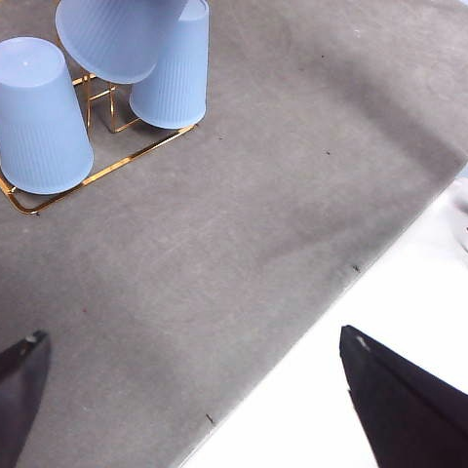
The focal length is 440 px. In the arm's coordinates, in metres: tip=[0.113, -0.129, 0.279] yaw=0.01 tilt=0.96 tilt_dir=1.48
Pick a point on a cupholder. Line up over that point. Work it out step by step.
Cupholder: pixel (24, 200)
Where the gripper would land: (146, 464)
Error right in the picture ≈ -0.135 m
Error up in the picture ≈ 0.227 m
Picture right, in the arm's axes = (cos(yaw), sin(yaw)) = (cos(0.01), sin(0.01)) = (1.000, 0.010)
Picture up, in the arm's axes = (-sin(yaw), cos(yaw)) = (-0.010, 1.000)
Move = error right · picture right + error up · picture up = -0.135 · (1.000, 0.010) + 0.227 · (-0.010, 1.000) = (-0.137, 0.226) m
Target = tip + move = (0.113, -0.129) + (-0.137, 0.226) = (-0.024, 0.097) m
Length of the move = √((-0.137)² + 0.226²) = 0.264 m
Already lined up (within 0.02 m)? 0.264 ≥ 0.02, so no
